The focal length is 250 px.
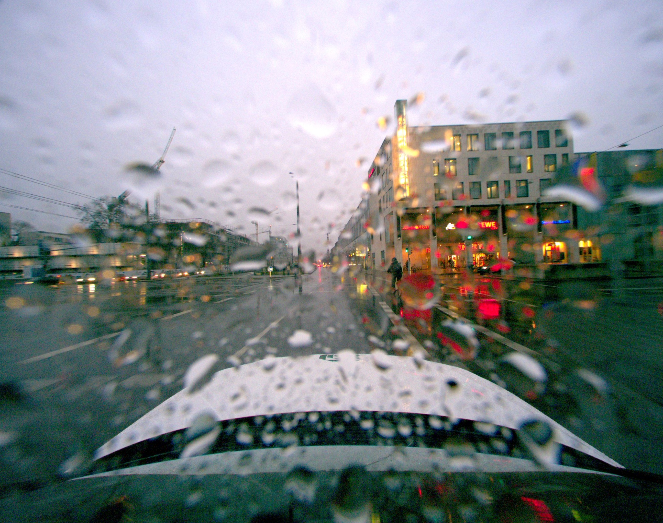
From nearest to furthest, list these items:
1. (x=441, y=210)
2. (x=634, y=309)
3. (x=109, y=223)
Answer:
(x=634, y=309) → (x=441, y=210) → (x=109, y=223)

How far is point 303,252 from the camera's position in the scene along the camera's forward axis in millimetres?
30607

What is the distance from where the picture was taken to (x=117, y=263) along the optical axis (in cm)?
5555

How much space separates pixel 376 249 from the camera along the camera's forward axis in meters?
47.9

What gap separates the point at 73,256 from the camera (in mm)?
55078

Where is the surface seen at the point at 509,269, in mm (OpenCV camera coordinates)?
(12159, 651, 17387)

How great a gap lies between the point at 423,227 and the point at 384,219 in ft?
24.8

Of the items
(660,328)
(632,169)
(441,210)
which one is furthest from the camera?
(441,210)

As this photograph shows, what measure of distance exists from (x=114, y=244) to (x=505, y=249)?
3014 inches

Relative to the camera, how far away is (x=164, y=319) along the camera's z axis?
7.17 m

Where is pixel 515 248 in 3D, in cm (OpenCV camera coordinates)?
(2808, -177, 3877)

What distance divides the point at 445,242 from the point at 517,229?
11303 millimetres

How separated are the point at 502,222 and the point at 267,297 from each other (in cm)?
3398

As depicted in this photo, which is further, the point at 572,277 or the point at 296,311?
the point at 572,277

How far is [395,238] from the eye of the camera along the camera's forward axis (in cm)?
3601

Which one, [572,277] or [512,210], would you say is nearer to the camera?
[572,277]

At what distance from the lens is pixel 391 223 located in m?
39.2

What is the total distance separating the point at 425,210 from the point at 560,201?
1865 cm

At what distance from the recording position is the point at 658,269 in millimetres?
15870

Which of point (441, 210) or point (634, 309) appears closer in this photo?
point (634, 309)

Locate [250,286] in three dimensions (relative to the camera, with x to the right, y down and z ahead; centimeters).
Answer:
(-1009, 303, 2908)

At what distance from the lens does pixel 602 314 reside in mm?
6171

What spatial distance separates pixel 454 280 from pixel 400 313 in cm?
770
